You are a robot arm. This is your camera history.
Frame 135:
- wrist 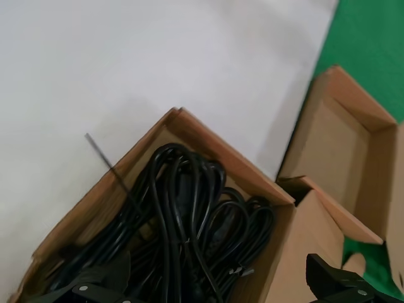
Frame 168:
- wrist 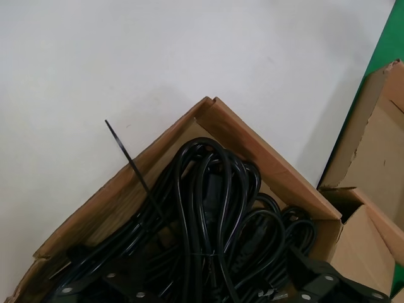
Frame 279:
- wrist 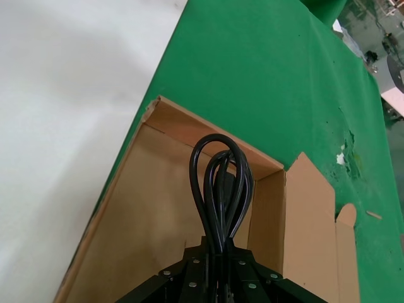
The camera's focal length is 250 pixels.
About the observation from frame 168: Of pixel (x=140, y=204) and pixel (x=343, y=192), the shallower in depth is pixel (x=140, y=204).
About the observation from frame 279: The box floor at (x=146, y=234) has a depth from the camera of 9.5 in.
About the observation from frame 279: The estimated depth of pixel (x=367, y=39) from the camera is 131.1 in.
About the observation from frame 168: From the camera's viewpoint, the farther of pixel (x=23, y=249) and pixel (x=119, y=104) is pixel (x=119, y=104).
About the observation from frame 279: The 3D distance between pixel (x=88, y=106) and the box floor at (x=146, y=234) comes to 5.7 in.
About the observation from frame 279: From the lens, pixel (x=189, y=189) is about 11.3 in away.
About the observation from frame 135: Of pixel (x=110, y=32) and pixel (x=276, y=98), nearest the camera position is pixel (x=110, y=32).
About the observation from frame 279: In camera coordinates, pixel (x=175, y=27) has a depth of 14.5 in.
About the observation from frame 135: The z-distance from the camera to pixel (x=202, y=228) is 9.8 in.
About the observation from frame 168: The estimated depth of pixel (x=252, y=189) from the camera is 9.8 in.
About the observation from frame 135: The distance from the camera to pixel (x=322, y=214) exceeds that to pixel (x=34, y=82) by 3.6 in.
